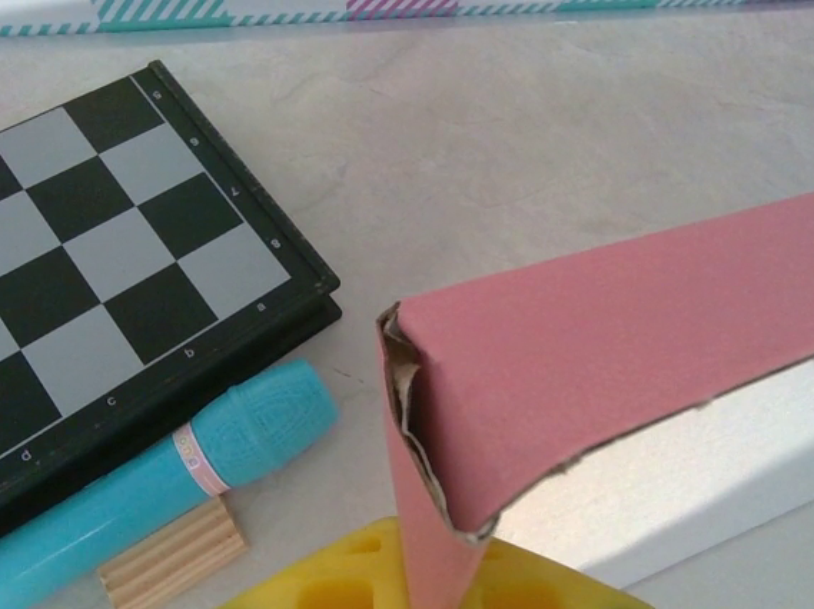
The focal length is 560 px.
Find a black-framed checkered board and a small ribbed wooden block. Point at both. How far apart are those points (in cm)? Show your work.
Black-framed checkered board: pixel (143, 278), depth ≈ 27.5 cm
Small ribbed wooden block: pixel (200, 542), depth ≈ 25.9 cm
Difference in the image plane ≈ 12.9 cm
Depth difference = 27.5 − 25.9 = 1.6 cm
Total distance = √(difference in the image plane² + depth difference²) = √(12.9² + 1.6²) = 13.0 cm
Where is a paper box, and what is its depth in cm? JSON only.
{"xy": [520, 370], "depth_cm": 5.6}
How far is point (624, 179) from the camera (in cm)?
38.3
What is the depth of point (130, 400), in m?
0.253
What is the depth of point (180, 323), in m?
0.268
